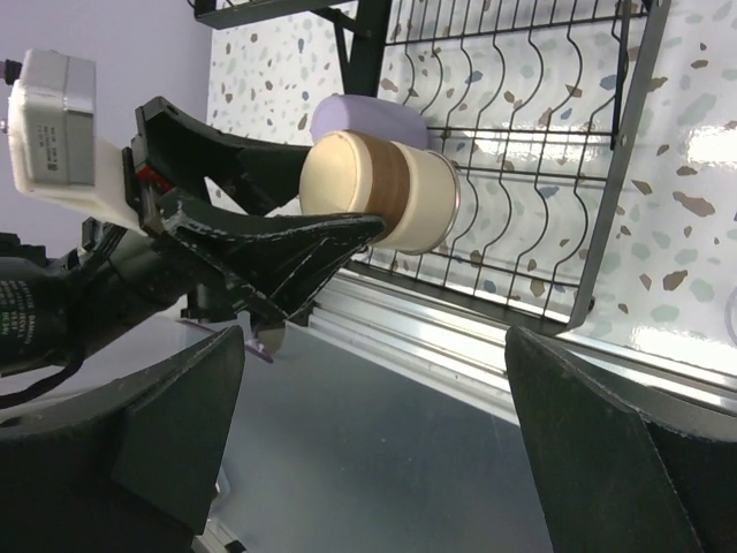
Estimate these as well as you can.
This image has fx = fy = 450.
What lateral offset separates the lavender cup near (366, 115) from the gripper's fingertips? Tell me briefly. Roughly 9 millimeters to the left.
Which way, and how far, should the hand shift sideways to be centered on the held tan cup near (386, 190)? Tell me briefly. 6 millimeters to the right, approximately.
From the fingertips, how far forward (along the gripper axis) is the held tan cup near (386, 190)? Tell me briefly. 129 millimeters or so.
